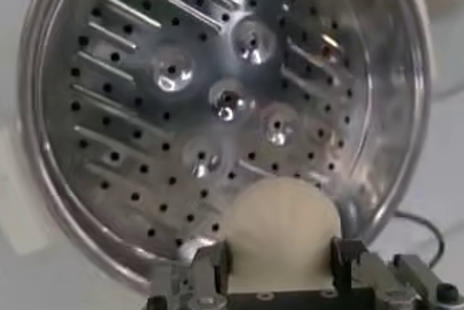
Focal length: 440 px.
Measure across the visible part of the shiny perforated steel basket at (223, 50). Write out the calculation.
True span: about 29.3 cm
Edges: (20, 89), (427, 89)
Span in the image = 427 - 20 = 407 px
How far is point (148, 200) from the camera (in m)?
0.36
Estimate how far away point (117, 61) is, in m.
0.33
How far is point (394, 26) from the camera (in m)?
0.37
